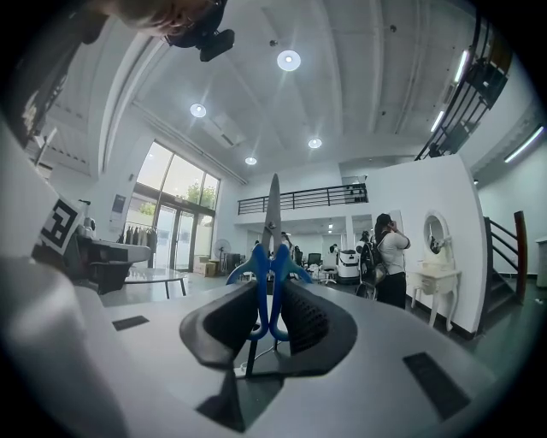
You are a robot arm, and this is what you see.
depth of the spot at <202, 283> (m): 3.35
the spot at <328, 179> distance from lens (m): 5.21
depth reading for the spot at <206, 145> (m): 4.82
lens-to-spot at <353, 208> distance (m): 4.43
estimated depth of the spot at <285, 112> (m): 4.16
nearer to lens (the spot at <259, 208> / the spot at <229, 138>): spot at <229, 138>
